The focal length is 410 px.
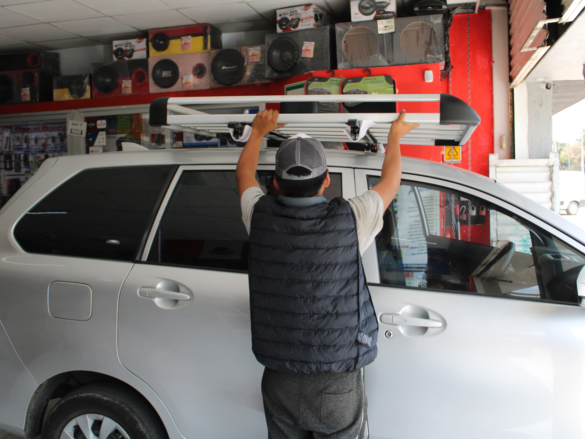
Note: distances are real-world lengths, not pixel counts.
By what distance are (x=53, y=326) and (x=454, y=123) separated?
6.16 feet

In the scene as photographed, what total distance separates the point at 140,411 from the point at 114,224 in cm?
81

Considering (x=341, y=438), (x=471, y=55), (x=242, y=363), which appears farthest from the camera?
(x=471, y=55)

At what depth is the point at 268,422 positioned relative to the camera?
139 centimetres

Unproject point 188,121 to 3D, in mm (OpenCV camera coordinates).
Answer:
(-446, -419, 1780)

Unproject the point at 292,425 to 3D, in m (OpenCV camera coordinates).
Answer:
(0.00, 0.68, 1.36)

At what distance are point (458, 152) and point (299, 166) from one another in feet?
13.1

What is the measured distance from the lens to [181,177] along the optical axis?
74.4 inches

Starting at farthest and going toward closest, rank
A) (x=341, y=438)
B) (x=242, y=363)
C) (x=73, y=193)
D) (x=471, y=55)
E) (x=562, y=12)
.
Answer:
(x=471, y=55)
(x=562, y=12)
(x=73, y=193)
(x=242, y=363)
(x=341, y=438)

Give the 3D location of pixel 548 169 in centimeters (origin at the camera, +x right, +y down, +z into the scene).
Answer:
(284, -56, 453)

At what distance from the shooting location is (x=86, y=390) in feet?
5.89

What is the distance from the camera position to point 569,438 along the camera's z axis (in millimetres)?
1464

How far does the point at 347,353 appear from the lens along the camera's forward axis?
1264mm

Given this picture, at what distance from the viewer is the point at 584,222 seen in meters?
10.6

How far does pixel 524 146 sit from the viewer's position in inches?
189

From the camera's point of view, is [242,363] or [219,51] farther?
[219,51]

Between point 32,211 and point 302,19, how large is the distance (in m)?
3.71

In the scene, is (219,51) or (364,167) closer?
(364,167)

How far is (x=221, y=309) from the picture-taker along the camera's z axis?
1655 millimetres

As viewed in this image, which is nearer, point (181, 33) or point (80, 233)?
point (80, 233)

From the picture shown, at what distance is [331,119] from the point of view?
163 cm

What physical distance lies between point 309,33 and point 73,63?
3.78 metres

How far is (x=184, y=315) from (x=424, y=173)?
115 centimetres
